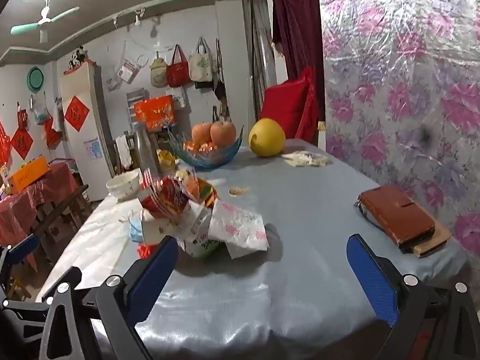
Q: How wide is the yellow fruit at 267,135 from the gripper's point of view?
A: Approx. 131 millimetres.
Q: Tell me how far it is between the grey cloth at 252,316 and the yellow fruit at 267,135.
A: Approx. 588 millimetres.
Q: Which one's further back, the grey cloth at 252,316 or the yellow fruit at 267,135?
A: The yellow fruit.
